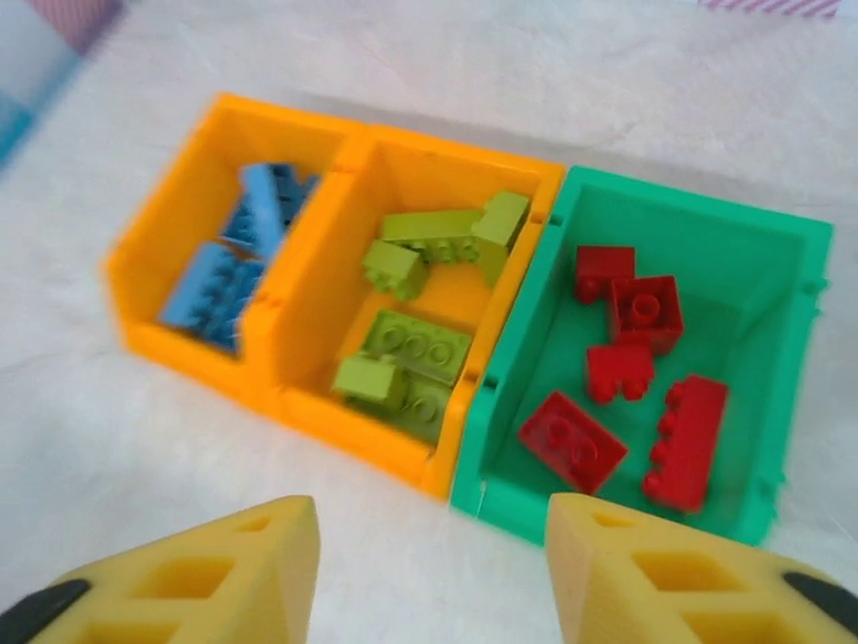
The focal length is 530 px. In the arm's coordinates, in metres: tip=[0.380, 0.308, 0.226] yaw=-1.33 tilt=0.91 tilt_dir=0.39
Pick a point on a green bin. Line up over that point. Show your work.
Green bin: pixel (764, 287)
Going straight down, the gripper lands at: (506, 553)
Gap right in the picture ≈ 0.143 m
Gap up in the picture ≈ 0.119 m
Picture right, in the arm's axes = (cos(yaw), sin(yaw)) = (cos(-1.33), sin(-1.33)) = (0.238, -0.971)
Picture up, in the arm's axes = (-sin(yaw), cos(yaw)) = (0.971, 0.238)
Move = gap right · picture right + gap up · picture up = 0.143 · (0.238, -0.971) + 0.119 · (0.971, 0.238) = (0.150, -0.111) m
Goal = tip + move = (0.380, 0.308) + (0.150, -0.111) = (0.530, 0.197) m
Length of the move = √(0.150² + (-0.111)²) = 0.187 m
Lined up already (within 0.02 m)? 0.187 ≥ 0.02, so no
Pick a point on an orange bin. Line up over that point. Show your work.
Orange bin: pixel (404, 161)
Going straight down, the gripper lands at: (506, 553)
Gap right in the picture ≈ -0.040 m
Gap up in the picture ≈ 0.213 m
Picture right, in the arm's axes = (cos(yaw), sin(yaw)) = (cos(-1.33), sin(-1.33)) = (0.238, -0.971)
Picture up, in the arm's axes = (-sin(yaw), cos(yaw)) = (0.971, 0.238)
Move = gap right · picture right + gap up · picture up = -0.040 · (0.238, -0.971) + 0.213 · (0.971, 0.238) = (0.197, 0.090) m
Goal = tip + move = (0.380, 0.308) + (0.197, 0.090) = (0.577, 0.398) m
Length of the move = √(0.197² + 0.090²) = 0.217 m
Lined up already (within 0.02 m)? 0.217 ≥ 0.02, so no
